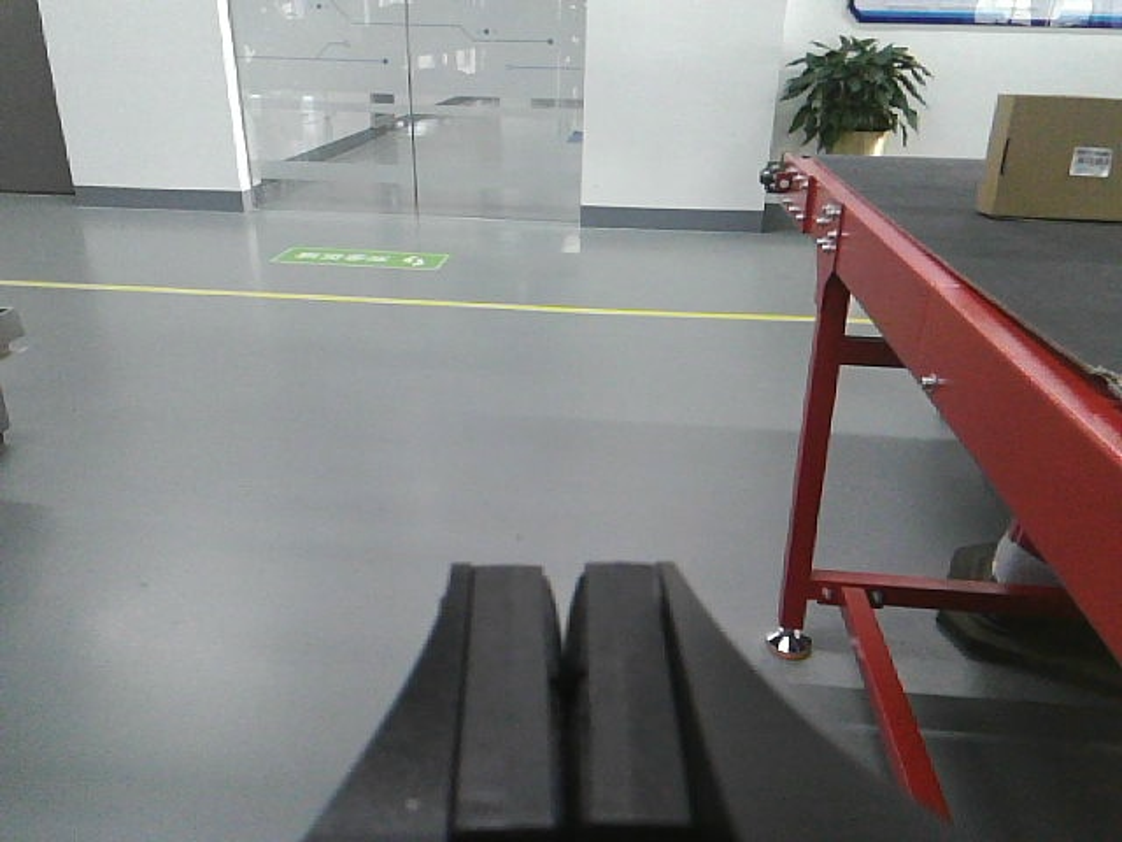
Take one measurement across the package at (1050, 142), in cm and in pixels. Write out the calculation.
True size ≈ 13.8 cm
Edge pixels: (1048, 218), (1052, 95)
Size in pixels = √((1052 − 1048)² + (218 − 95)²) = 123 px
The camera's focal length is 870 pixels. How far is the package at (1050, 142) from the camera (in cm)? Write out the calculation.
Depth = focal length × true size / size in pixels = 870 × 13.8 / 123 = 97.6 cm
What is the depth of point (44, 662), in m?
1.425
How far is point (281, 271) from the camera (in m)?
3.598
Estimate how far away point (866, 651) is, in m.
1.343
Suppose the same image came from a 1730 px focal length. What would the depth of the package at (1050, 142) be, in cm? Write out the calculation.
Depth = focal length × true size / size in pixels = 1730 × 13.8 / 123 = 194.1 cm
